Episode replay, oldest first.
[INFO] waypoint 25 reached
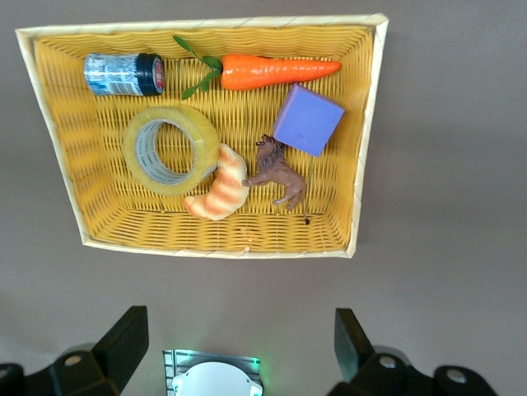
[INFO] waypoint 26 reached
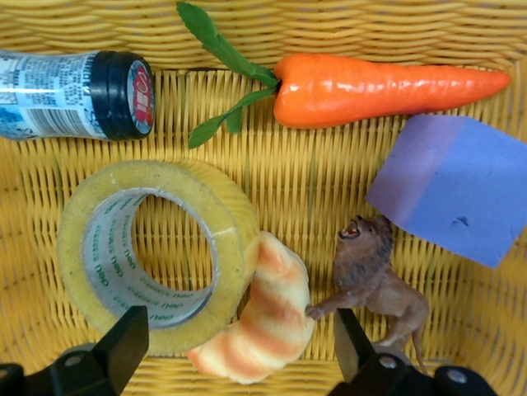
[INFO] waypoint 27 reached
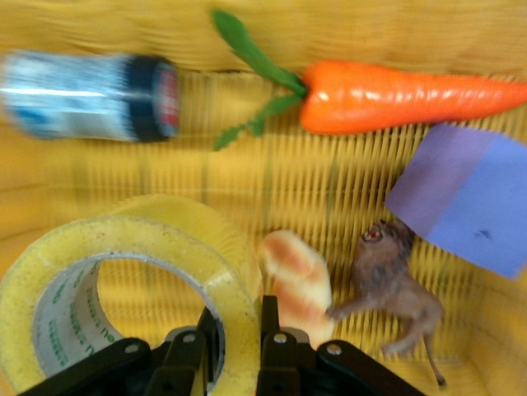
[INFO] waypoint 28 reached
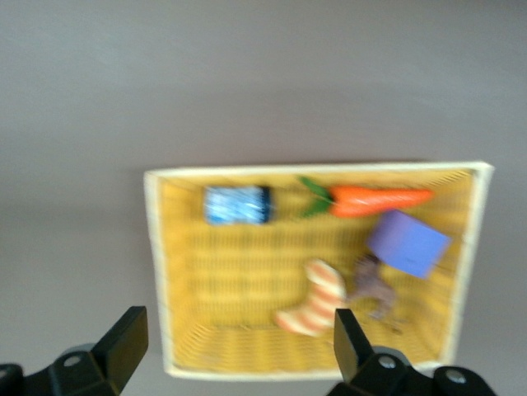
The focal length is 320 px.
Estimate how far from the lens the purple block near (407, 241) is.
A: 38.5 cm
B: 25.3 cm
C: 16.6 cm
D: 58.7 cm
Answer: A
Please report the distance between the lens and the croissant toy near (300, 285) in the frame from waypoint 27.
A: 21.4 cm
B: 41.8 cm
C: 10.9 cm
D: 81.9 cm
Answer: A
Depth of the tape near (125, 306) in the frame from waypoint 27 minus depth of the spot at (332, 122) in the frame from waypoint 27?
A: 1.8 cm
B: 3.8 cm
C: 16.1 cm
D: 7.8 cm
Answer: D
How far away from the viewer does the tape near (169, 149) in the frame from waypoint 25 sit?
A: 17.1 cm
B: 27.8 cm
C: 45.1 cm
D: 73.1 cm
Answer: C
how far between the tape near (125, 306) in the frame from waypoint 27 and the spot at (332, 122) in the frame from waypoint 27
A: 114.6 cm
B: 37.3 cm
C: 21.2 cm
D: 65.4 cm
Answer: C
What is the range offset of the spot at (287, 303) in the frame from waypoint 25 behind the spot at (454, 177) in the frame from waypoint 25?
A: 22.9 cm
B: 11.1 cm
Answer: B
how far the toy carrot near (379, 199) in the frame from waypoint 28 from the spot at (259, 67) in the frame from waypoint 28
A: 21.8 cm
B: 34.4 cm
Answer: A
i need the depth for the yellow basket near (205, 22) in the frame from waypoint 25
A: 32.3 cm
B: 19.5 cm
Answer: A
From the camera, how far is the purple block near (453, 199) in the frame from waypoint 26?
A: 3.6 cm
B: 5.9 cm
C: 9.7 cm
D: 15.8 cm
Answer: D
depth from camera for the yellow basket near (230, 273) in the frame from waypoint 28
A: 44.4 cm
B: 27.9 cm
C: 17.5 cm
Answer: A
